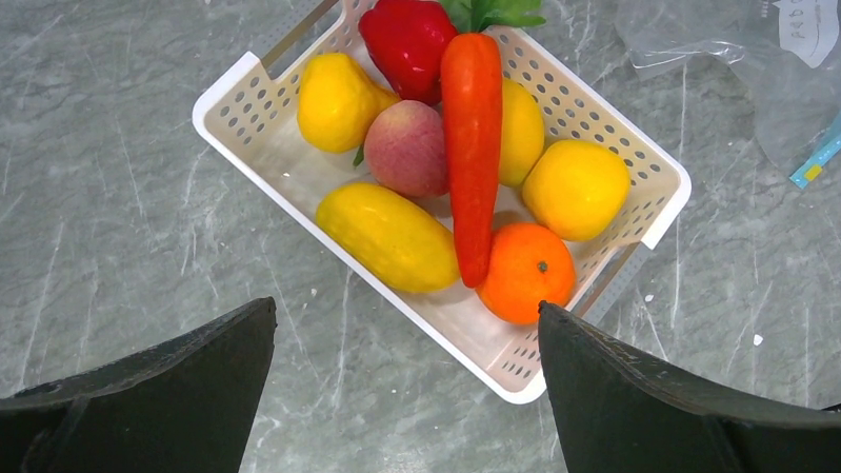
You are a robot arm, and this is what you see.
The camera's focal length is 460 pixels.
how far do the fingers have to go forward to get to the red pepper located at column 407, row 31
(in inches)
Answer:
10.1 inches.
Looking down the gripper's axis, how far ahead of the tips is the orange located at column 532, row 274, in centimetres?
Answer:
Around 10.9 centimetres to go.
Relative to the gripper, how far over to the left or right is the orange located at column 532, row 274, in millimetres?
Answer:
80 millimetres right.
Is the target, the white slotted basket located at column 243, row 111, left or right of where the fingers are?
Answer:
Left, as far as I can tell.
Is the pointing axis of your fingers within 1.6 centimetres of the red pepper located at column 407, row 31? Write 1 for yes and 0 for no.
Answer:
0
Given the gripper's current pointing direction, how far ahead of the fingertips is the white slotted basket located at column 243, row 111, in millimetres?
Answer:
Around 208 millimetres forward.
